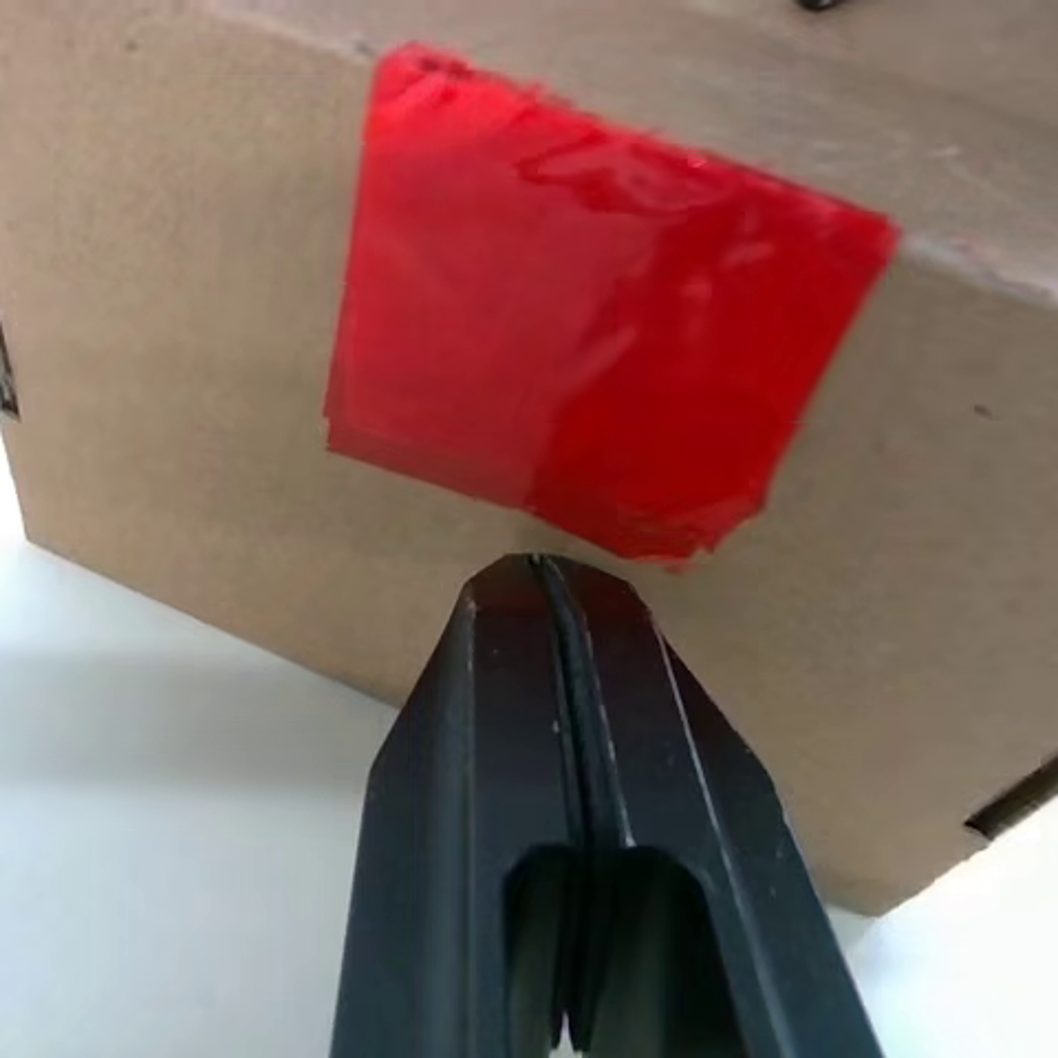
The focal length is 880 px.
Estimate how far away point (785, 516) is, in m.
0.079
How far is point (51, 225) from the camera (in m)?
0.091
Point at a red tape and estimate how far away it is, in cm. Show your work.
Location: (587, 422)
Edges: (351, 238), (804, 407)
Span in pixels = sqrt((804 - 351)^2 + (407 - 238)^2) = 483 px
True span: about 4.1 cm
Distance = focal length * true span / span in pixels = 880 * 4.1 / 483 = 7.5 cm
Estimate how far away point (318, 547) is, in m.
0.105
